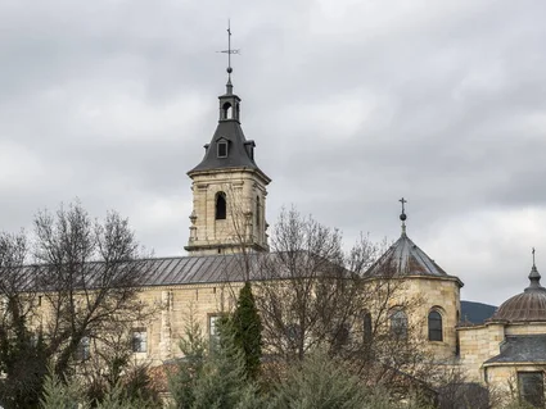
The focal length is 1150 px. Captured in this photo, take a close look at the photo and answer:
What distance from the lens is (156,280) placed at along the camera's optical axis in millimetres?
64797

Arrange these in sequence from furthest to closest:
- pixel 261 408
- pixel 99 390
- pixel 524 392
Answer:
pixel 524 392, pixel 99 390, pixel 261 408

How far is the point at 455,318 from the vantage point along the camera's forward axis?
58.6m

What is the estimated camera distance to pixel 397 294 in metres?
49.2

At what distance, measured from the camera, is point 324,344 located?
1255 inches

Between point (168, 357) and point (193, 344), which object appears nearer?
point (193, 344)

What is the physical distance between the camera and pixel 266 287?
36831mm

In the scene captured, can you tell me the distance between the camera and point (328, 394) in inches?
599

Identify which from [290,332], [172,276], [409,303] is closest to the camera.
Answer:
[290,332]

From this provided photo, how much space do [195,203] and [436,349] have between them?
27.4m

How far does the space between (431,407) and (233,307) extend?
35.0m

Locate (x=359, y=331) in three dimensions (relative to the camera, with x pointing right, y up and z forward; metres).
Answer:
(2.70, -4.00, 36.13)

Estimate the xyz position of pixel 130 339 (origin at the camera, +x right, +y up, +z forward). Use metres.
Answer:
(-6.54, -6.19, 52.35)

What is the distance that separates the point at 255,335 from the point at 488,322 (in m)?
25.5

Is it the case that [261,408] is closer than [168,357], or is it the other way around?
[261,408]

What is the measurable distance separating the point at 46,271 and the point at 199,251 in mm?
24755

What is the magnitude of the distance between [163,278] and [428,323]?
1572 cm

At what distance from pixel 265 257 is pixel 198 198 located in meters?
33.4

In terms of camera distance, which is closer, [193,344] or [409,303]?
[193,344]

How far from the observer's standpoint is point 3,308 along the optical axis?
4789 centimetres

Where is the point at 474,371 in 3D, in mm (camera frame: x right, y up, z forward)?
(9728, -8062, 55717)

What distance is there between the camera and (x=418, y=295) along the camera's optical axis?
170 feet

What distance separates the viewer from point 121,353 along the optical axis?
4733cm
